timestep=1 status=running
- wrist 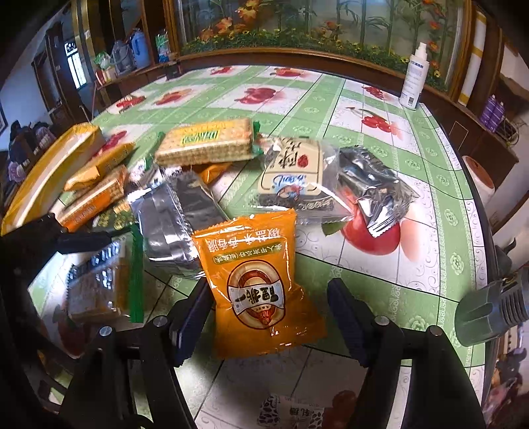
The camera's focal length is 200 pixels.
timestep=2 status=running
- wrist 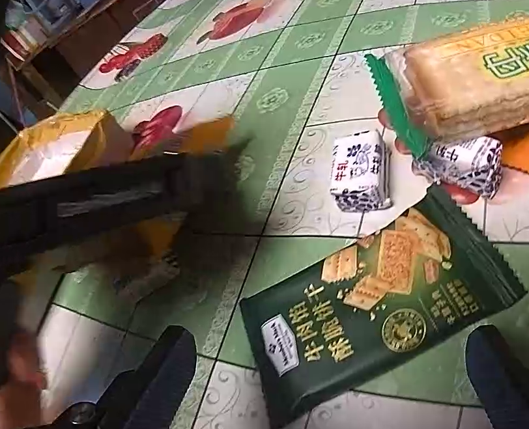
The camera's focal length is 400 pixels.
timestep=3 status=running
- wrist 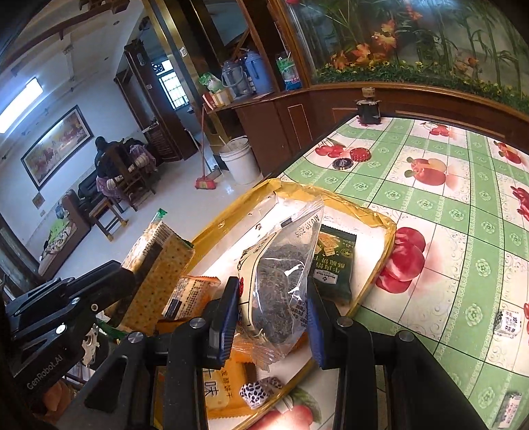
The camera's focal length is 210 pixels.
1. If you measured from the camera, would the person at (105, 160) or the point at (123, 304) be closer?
The point at (123, 304), by the look of it.
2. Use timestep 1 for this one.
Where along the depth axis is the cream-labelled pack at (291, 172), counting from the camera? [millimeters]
That's 126 mm.
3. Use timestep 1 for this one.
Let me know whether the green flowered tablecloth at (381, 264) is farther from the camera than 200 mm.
nope
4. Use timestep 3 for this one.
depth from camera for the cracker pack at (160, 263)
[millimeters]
148 mm.
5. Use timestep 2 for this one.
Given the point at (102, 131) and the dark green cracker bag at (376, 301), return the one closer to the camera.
The dark green cracker bag at (376, 301) is nearer the lens.
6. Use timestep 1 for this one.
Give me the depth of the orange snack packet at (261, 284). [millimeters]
103 mm or so.
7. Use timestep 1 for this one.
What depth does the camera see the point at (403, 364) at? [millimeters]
It's 91 mm away.
